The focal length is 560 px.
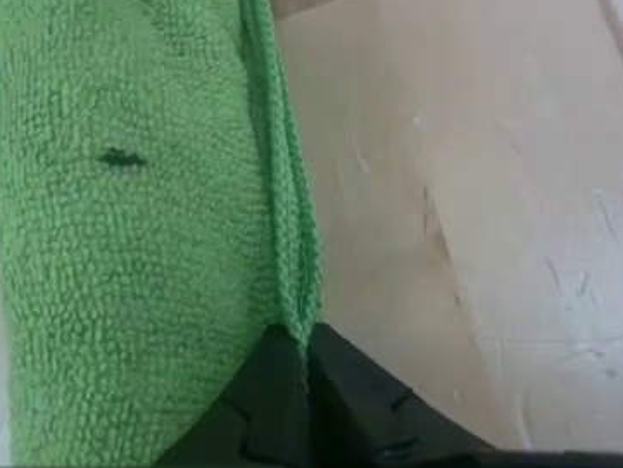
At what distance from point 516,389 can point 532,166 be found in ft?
0.141

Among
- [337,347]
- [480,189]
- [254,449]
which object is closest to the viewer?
[254,449]

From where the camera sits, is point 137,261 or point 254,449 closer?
point 254,449

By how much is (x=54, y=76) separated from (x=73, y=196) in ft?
0.099

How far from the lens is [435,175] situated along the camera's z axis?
12.0 centimetres

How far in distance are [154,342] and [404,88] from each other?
7.6 cm

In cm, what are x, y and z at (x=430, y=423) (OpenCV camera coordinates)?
(1.4, 2.3, 6.9)

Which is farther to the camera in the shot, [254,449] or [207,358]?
[207,358]

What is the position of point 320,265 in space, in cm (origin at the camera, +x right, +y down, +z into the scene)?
(0.1, 0.6, 11.8)

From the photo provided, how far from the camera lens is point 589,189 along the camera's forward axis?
0.375 feet

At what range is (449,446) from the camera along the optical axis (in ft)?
0.210

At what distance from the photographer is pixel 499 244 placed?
0.372 feet

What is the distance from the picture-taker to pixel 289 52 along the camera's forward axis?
0.446ft

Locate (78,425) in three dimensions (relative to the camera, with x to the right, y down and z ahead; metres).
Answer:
(-0.046, 0.038, 0.105)

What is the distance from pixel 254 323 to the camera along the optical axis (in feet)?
0.389

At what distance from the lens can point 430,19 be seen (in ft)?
0.428

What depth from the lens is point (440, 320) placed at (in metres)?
0.111

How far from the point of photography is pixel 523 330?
0.354 ft

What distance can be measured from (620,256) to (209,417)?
3.21 inches

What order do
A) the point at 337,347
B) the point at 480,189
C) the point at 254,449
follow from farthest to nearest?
the point at 480,189 → the point at 337,347 → the point at 254,449

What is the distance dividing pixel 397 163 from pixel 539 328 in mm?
42

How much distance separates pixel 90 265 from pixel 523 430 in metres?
0.088
